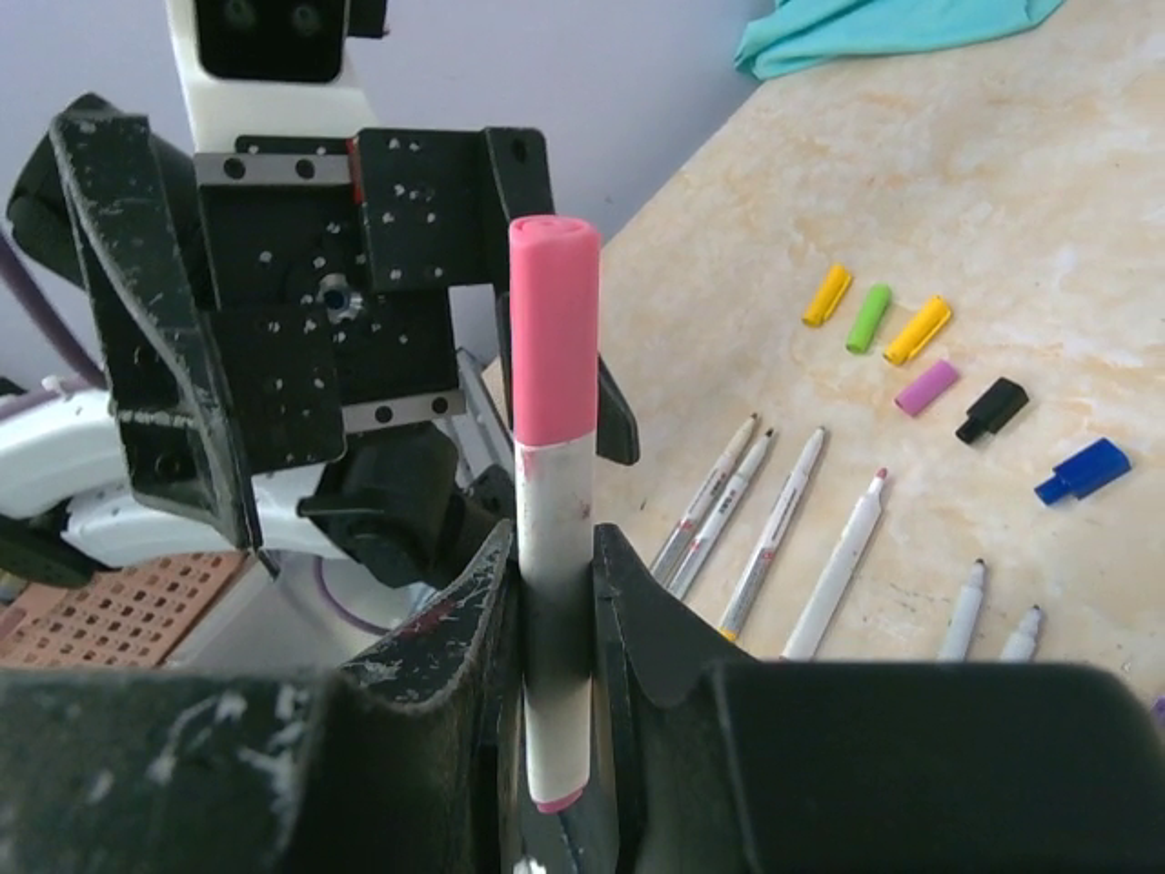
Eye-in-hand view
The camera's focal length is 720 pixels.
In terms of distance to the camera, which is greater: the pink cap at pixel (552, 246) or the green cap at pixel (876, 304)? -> the green cap
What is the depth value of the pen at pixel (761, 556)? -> 36.7 cm
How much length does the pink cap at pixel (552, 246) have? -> 3.1 cm
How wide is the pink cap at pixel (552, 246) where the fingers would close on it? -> 1.2 cm
